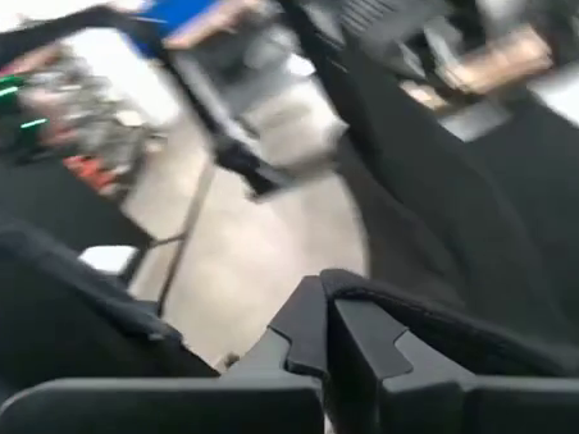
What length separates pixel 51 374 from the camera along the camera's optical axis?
656 mm

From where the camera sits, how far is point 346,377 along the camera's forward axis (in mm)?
80

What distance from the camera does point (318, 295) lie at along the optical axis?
9.2cm

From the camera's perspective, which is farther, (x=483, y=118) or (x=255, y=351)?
(x=483, y=118)

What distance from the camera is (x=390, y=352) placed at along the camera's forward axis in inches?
2.62

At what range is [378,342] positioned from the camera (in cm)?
7.0

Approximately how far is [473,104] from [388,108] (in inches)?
10.95

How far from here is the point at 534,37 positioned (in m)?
0.727

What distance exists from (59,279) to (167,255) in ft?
6.430

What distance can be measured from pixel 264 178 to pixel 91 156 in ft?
9.780

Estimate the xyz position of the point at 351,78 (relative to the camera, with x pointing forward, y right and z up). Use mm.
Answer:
(583, 86, 192)

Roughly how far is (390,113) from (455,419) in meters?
0.572

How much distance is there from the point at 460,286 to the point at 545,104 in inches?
14.05

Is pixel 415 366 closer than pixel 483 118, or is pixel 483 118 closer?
pixel 415 366

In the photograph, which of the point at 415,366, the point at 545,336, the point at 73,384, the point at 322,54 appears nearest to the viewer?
the point at 73,384

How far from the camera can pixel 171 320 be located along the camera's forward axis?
7.091ft

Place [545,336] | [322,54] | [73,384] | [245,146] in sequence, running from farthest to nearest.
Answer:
1. [245,146]
2. [322,54]
3. [545,336]
4. [73,384]

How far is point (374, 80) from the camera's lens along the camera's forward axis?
0.574m

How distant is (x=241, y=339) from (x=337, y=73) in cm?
143.3

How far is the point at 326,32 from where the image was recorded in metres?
0.581

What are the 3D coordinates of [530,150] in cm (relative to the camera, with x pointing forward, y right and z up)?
(61.9, 35.6, 9.8)

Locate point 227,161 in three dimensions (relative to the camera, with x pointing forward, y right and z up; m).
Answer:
(0.873, -0.130, 0.114)
